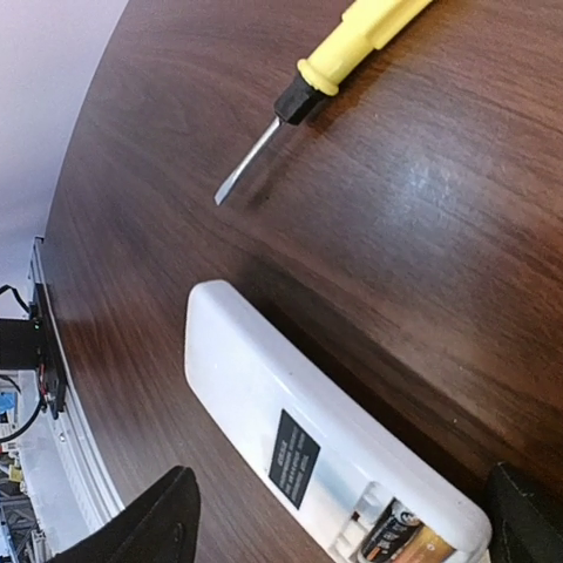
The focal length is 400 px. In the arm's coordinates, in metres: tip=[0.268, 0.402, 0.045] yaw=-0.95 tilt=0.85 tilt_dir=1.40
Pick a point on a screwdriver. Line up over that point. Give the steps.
Screwdriver: at (372, 22)
Going straight down, the gripper lands at: (351, 487)
Gap right in the picture ≈ 0.008 m
Gap up in the picture ≈ 0.145 m
Picture right, in the arm's axes = (cos(yaw), sin(yaw)) = (cos(-0.95), sin(-0.95)) = (0.582, -0.813)
Picture up, in the arm's axes = (-sin(yaw), cos(yaw)) = (0.813, 0.582)
Move = gap right × picture right + gap up × picture up = 0.008 × (0.582, -0.813) + 0.145 × (0.813, 0.582) = (0.123, 0.078) m
New position = tip + move = (0.268, 0.402) + (0.123, 0.078) = (0.391, 0.480) m
Distance to move = √(0.123² + 0.078²) = 0.146 m
Lined up already (within 0.02 m)? 0.146 ≥ 0.02, so no
